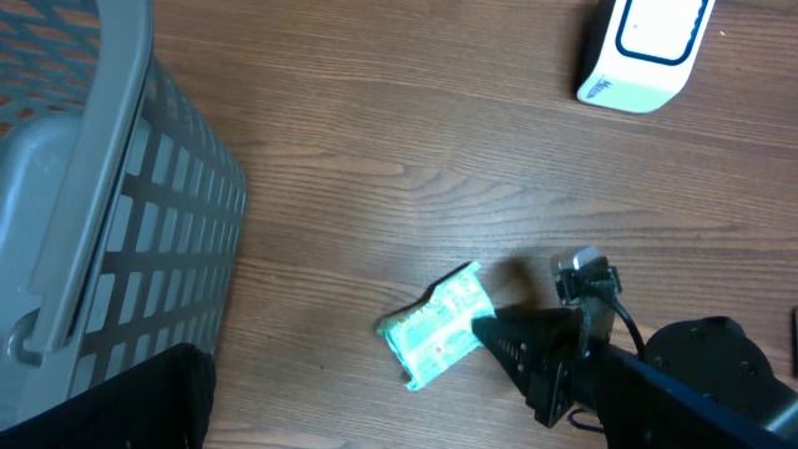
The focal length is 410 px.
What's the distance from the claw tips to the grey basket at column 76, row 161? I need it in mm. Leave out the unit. 129
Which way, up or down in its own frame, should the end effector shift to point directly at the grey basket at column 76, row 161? up
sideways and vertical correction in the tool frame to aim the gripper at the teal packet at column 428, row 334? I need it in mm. 25 right; 188 down
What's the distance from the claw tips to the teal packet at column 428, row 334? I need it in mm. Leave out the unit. 296
